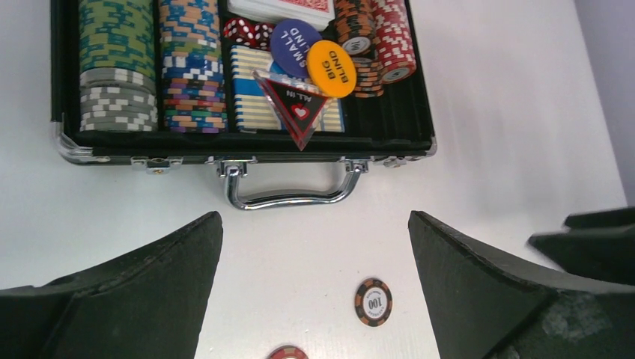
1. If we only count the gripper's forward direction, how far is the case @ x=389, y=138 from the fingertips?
14.0 centimeters
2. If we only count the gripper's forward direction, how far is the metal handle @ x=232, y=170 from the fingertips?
6.3 centimeters
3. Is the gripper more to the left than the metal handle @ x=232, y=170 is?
no
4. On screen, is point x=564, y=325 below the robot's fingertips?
yes
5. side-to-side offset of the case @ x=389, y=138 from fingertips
6.7 centimeters right
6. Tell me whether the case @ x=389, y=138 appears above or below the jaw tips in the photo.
above
